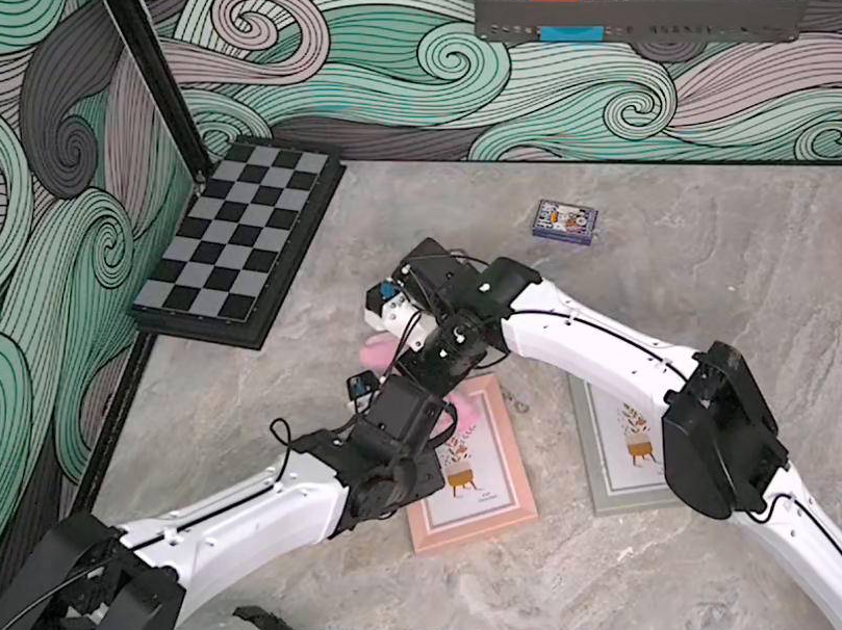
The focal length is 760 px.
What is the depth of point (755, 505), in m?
0.628
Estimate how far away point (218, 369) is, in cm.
100.0
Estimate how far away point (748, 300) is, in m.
1.066
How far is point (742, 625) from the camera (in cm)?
80.1
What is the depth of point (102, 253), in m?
0.995
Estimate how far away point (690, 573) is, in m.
0.834
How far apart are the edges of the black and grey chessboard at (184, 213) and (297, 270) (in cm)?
20.5
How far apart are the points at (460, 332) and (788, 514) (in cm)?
32.6
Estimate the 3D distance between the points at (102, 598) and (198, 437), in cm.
49.1
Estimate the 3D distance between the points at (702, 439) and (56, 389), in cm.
76.5
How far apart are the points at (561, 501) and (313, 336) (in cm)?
40.1
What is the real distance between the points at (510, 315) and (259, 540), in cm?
27.3
